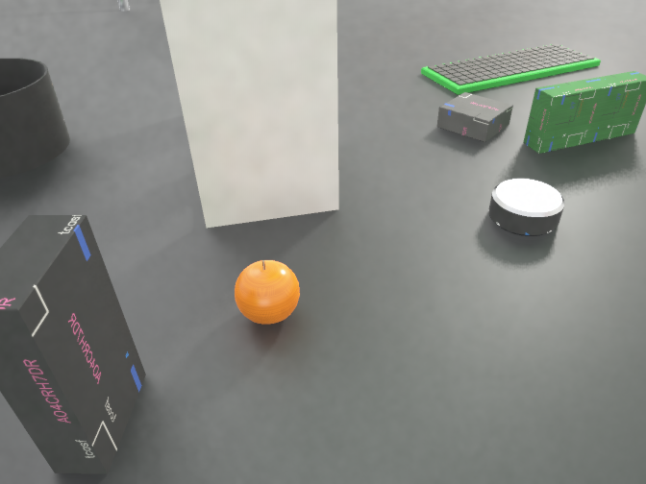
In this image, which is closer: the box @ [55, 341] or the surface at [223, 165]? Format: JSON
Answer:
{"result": "box @ [55, 341]"}
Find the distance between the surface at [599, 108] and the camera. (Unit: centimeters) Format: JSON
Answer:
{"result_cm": 76.7}
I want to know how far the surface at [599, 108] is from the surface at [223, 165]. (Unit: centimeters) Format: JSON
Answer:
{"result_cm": 56.8}
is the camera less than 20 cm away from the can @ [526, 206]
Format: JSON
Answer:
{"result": false}
